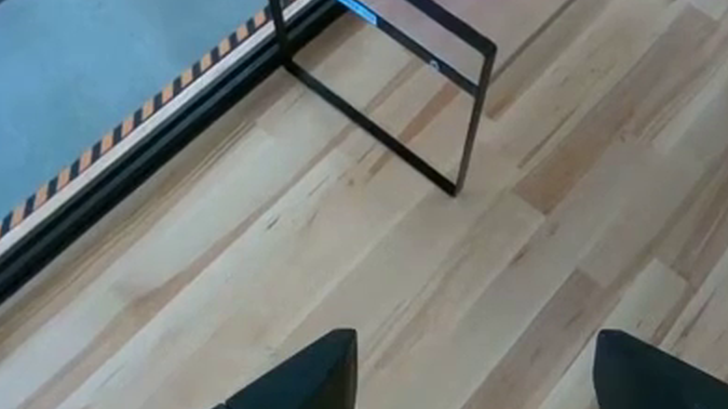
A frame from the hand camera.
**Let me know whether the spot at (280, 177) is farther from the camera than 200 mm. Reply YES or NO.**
YES.

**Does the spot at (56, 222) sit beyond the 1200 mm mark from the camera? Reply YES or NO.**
NO.

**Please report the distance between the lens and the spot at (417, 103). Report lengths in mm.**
552

